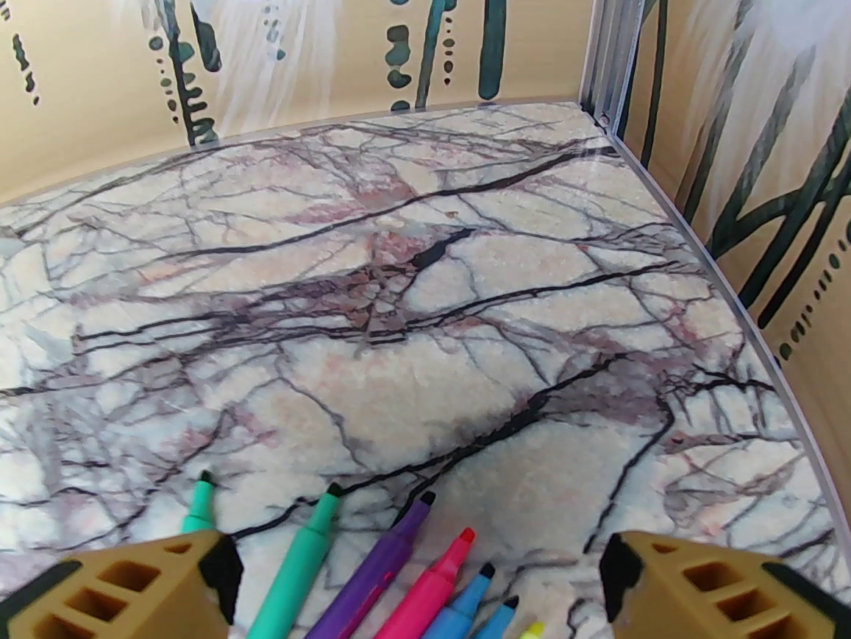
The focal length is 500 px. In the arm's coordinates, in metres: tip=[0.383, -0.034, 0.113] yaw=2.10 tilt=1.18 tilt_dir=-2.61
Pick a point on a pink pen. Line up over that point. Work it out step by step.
Pink pen: at (432, 589)
Spot straight below the gripper: (429, 578)
Offset right in the picture: about 0.001 m
Offset up in the picture: about -0.005 m
Picture right, in the arm's axes = (cos(yaw), sin(yaw)) = (cos(2.10), sin(2.10)) = (-0.505, 0.863)
Picture up, in the arm's axes = (-sin(yaw), cos(yaw)) = (-0.863, -0.505)
Move = offset right * picture right + offset up * picture up = 0.001 * (-0.505, 0.863) + (-0.005) * (-0.863, -0.505) = (0.004, 0.003) m
Target = tip + move = (0.383, -0.034) + (0.004, 0.003) = (0.387, -0.031) m
Length of the move = sqrt(0.004^2 + 0.003^2) = 0.005 m
Lined up before the move (within 0.02 m)? 0.005 < 0.02, so yes
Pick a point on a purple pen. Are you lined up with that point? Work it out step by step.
Purple pen: at (374, 576)
Spot straight below the gripper: (429, 578)
Offset right in the picture: about -0.022 m
Offset up in the picture: about 0.000 m
Picture right, in the arm's axes = (cos(yaw), sin(yaw)) = (cos(2.10), sin(2.10)) = (-0.505, 0.863)
Picture up, in the arm's axes = (-sin(yaw), cos(yaw)) = (-0.863, -0.505)
Move = offset right * picture right + offset up * picture up = -0.022 * (-0.505, 0.863) + 0.000 * (-0.863, -0.505) = (0.011, -0.019) m
Target = tip + move = (0.383, -0.034) + (0.011, -0.019) = (0.394, -0.053) m
Length of the move = sqrt(0.011^2 + (-0.019)^2) = 0.022 m
Lined up (within 0.02 m)? 0.022 >= 0.02, so no
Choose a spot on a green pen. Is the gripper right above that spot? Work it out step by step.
Green pen: at (305, 555)
Spot straight below the gripper: (429, 578)
Offset right in the picture: about -0.051 m
Offset up in the picture: about 0.008 m
Picture right, in the arm's axes = (cos(yaw), sin(yaw)) = (cos(2.10), sin(2.10)) = (-0.505, 0.863)
Picture up, in the arm's axes = (-sin(yaw), cos(yaw)) = (-0.863, -0.505)
Move = offset right * picture right + offset up * picture up = -0.051 * (-0.505, 0.863) + 0.008 * (-0.863, -0.505) = (0.019, -0.048) m
Target = tip + move = (0.383, -0.034) + (0.019, -0.048) = (0.402, -0.082) m
Length of the move = sqrt(0.019^2 + (-0.048)^2) = 0.052 m
Lined up (within 0.02 m)? 0.052 >= 0.02, so no
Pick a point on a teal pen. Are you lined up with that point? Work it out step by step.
Teal pen: at (201, 518)
Spot straight below the gripper: (429, 578)
Offset right in the picture: about -0.101 m
Offset up in the picture: about 0.019 m
Picture right, in the arm's axes = (cos(yaw), sin(yaw)) = (cos(2.10), sin(2.10)) = (-0.505, 0.863)
Picture up, in the arm's axes = (-sin(yaw), cos(yaw)) = (-0.863, -0.505)
Move = offset right * picture right + offset up * picture up = -0.101 * (-0.505, 0.863) + 0.019 * (-0.863, -0.505) = (0.035, -0.097) m
Target = tip + move = (0.383, -0.034) + (0.035, -0.097) = (0.418, -0.131) m
Length of the move = sqrt(0.035^2 + (-0.097)^2) = 0.103 m
Lined up (within 0.02 m)? 0.103 >= 0.02, so no
